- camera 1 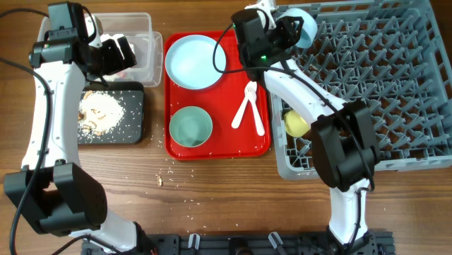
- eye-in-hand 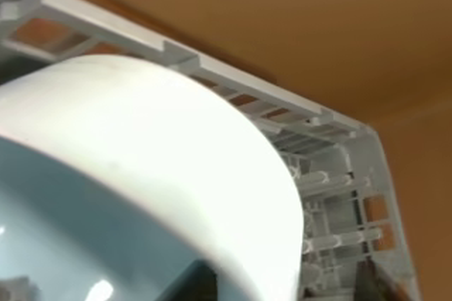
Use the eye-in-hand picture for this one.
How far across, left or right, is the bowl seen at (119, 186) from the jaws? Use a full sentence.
In the left-right direction, the bowl seen at (119, 186) is displaced from the claw by 32 millimetres left.
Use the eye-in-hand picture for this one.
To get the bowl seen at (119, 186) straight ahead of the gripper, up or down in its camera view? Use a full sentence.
To point right at the bowl seen at (119, 186), the image-frame shift for the gripper is up.
